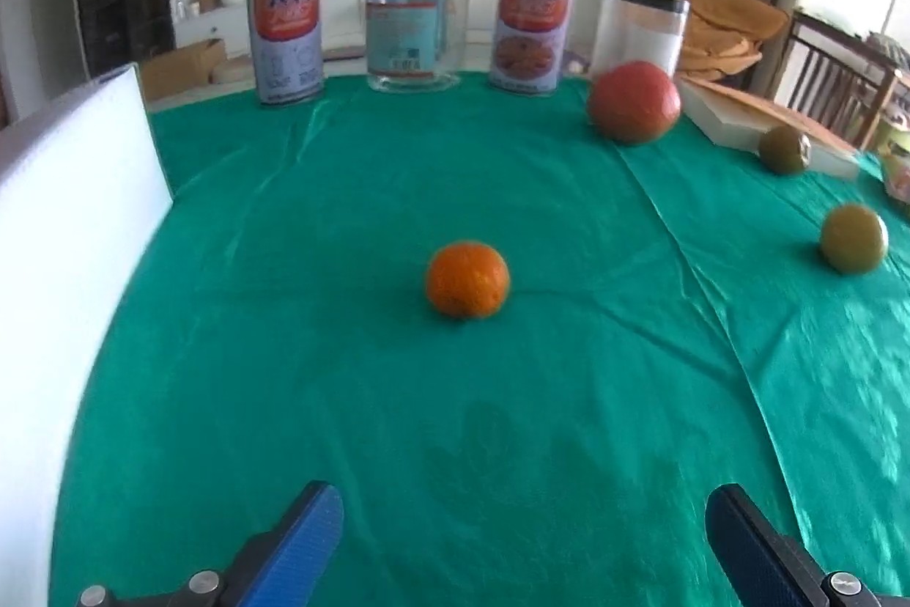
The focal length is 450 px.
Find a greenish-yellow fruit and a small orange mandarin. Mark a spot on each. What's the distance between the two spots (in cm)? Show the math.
Greenish-yellow fruit: pixel (855, 242), depth ≈ 22.7 cm
Small orange mandarin: pixel (468, 278), depth ≈ 16.9 cm
Offset in the image plane ≈ 24.0 cm
Depth offset = 22.7 - 16.9 = 5.8 cm
Total distance = sqrt(offset in the image plane^2 + depth offset^2) = sqrt(24.0^2 + 5.8^2) = 24.7 cm
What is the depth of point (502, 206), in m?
0.234
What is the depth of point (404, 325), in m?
0.177
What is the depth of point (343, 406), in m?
0.151
